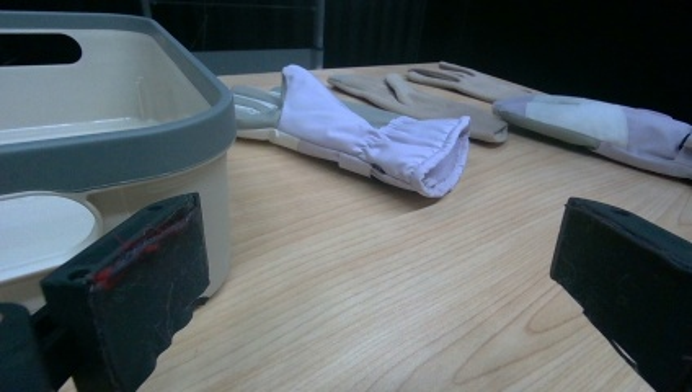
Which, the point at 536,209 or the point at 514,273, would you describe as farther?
the point at 536,209

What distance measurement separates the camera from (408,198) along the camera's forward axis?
0.257 m

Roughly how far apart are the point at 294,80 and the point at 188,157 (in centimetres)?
22.0

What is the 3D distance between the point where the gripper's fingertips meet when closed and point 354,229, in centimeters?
10.8

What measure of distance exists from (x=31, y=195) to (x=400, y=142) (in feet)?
0.683

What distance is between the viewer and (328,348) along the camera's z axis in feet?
0.489

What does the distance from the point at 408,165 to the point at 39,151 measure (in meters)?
0.184

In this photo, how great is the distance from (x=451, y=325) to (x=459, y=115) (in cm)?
29.4

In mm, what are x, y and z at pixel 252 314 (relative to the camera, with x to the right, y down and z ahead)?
(-43, 53, 160)

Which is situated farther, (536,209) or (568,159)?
(568,159)

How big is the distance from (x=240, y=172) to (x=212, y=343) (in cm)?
14.8

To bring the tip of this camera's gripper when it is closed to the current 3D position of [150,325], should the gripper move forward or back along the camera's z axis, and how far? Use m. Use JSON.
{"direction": "back", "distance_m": 0.048}

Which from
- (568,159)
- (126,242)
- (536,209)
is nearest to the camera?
(126,242)

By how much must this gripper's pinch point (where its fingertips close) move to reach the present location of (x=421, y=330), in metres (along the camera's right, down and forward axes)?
(0.025, 0.053, 0.047)

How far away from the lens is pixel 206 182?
0.129 metres

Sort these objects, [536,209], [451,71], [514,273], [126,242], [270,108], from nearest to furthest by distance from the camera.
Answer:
[126,242] → [514,273] → [536,209] → [270,108] → [451,71]

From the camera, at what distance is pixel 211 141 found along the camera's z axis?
0.121 metres

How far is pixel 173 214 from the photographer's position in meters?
0.074

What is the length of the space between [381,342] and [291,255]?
0.069 metres

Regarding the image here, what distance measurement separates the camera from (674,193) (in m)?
0.297

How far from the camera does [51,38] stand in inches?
11.07

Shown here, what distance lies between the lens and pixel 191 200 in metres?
0.081

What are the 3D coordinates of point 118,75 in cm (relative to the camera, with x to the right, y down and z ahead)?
(-19.8, -10.5, 30.6)

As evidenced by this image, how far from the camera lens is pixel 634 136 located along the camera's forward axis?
0.327 metres

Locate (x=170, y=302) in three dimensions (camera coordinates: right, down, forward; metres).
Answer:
(-0.036, 0.022, 0.071)

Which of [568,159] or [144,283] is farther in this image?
[568,159]

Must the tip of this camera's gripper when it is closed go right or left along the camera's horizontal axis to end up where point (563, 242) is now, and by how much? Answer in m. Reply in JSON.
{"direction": "right", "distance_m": 0.041}
